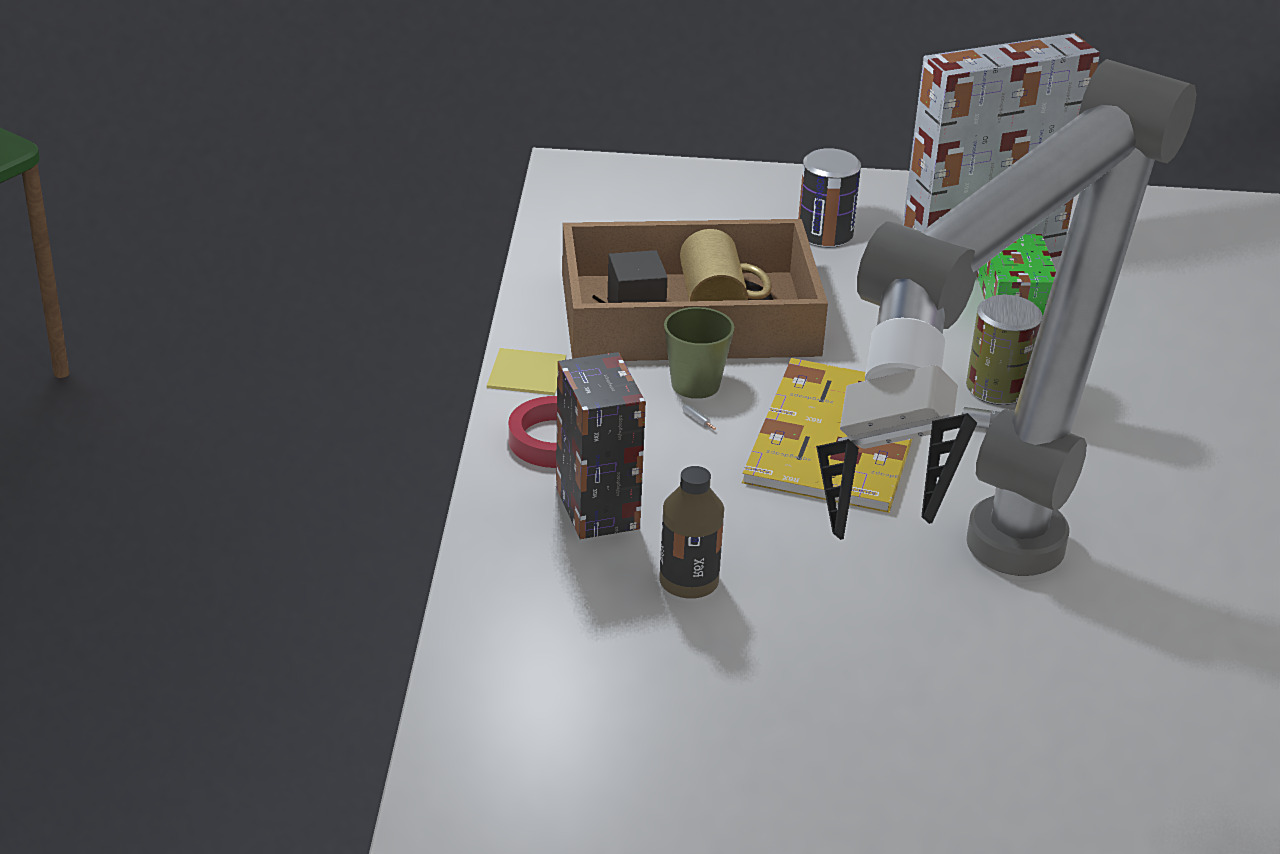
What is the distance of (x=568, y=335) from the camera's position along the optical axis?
245.8 centimetres

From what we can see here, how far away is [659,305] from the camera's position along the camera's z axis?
2380mm

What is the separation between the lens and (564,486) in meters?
2.169

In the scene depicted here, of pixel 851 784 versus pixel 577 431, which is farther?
pixel 577 431

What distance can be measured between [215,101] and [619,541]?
2.812 m

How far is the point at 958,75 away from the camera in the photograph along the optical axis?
7.954 feet

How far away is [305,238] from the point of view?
4.159 metres

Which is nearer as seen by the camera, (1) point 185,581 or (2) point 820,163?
(2) point 820,163

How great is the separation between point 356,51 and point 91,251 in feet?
3.454

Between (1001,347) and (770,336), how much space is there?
275mm

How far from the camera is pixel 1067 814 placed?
1840mm

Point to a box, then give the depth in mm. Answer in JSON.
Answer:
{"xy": [636, 277], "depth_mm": 2432}

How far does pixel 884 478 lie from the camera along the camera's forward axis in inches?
87.45

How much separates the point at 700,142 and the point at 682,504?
2.646 metres

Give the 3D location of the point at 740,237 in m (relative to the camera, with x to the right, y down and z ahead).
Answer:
(0.126, -0.237, 2.554)

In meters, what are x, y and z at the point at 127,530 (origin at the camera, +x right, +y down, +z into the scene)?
(-0.847, 0.171, 3.368)

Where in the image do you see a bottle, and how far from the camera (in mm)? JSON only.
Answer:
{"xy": [691, 536], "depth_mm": 2021}

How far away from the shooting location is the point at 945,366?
2.432 metres

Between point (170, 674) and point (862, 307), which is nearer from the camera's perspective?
point (862, 307)
